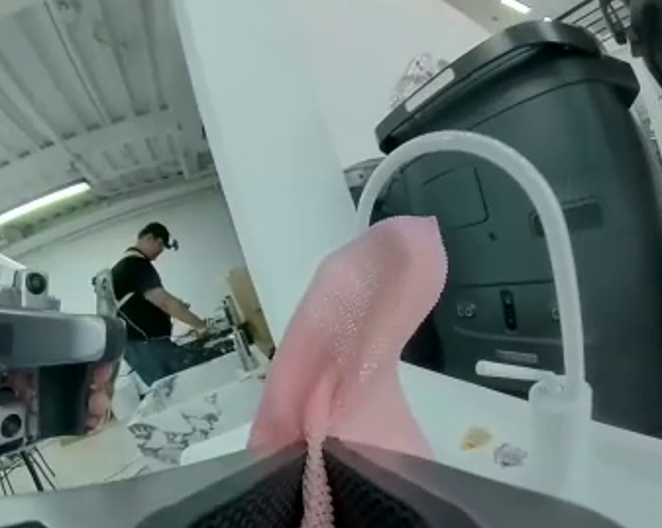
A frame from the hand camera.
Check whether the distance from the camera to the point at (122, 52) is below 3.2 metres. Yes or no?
yes

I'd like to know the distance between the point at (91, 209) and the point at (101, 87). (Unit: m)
2.11 metres

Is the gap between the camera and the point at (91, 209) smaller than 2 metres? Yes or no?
no

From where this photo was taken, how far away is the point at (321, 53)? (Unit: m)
1.65 metres

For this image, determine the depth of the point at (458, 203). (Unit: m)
0.61 metres

